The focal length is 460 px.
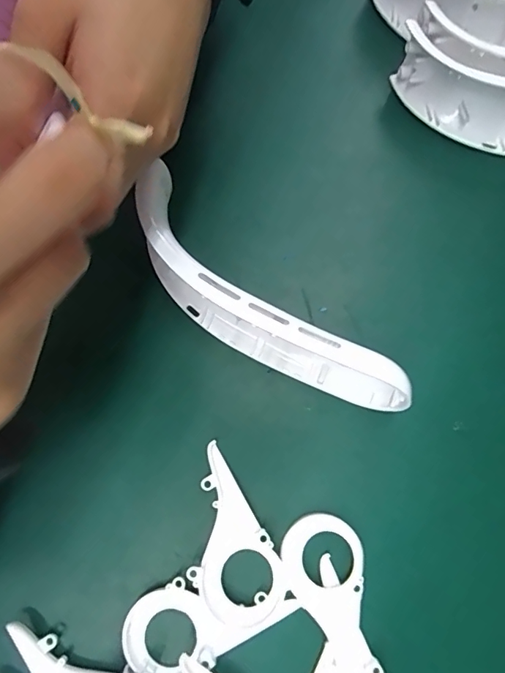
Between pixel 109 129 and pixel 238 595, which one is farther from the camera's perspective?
pixel 238 595

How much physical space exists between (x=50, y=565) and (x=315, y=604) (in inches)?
5.75

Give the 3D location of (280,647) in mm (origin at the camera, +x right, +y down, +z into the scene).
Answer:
(15, 165, 242)

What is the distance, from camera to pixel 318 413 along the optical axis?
0.275 meters

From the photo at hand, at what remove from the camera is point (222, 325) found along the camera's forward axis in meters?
0.281

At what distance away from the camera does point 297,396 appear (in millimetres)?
277

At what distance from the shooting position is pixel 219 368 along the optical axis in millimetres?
281

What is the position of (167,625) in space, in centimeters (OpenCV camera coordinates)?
(-4.6, 15.7, 24.9)

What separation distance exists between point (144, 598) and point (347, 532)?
0.378 ft

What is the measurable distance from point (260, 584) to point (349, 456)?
0.088 metres

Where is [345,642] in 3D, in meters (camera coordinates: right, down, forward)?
(0.048, 0.160, 0.240)

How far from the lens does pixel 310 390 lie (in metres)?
0.276

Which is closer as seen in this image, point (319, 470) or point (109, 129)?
point (109, 129)

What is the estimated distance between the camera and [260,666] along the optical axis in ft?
0.789

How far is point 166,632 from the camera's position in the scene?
0.816 ft

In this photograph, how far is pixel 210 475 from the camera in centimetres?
26.1

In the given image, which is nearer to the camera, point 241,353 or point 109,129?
point 109,129

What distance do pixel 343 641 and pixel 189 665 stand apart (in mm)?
80

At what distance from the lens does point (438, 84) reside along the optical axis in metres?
0.291

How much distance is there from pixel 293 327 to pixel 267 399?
6.1 centimetres

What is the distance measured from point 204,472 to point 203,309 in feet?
0.319
